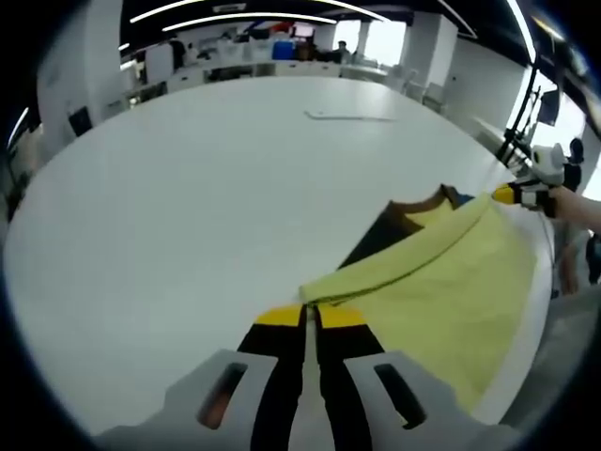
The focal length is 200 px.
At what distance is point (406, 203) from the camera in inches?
8.61

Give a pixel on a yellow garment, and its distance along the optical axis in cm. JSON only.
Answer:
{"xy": [441, 282], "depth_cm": 15.3}

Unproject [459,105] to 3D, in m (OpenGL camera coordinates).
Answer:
(3.659, 2.782, -3.160)

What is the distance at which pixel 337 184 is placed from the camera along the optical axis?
231mm

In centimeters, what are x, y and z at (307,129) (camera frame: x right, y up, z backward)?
(-0.2, 16.3, -33.1)

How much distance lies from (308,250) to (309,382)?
0.106m

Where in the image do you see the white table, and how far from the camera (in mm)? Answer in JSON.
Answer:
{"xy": [188, 207], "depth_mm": 185}

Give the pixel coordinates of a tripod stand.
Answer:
(522,115)

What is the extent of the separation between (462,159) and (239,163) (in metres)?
0.499

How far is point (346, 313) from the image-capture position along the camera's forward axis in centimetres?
9.4

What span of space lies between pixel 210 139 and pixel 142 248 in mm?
215

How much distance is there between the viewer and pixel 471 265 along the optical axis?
0.167 m

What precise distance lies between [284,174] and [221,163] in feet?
0.291

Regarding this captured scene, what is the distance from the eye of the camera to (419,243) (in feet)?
0.567

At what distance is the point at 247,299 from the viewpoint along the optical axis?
0.134m

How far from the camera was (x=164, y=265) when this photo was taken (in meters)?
0.139

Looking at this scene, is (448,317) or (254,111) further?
(254,111)

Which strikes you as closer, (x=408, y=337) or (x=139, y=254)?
(x=408, y=337)

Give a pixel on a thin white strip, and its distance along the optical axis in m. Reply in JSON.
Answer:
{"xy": [347, 116], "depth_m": 0.403}

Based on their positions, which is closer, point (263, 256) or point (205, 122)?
point (263, 256)

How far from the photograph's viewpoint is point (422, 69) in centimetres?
267.2
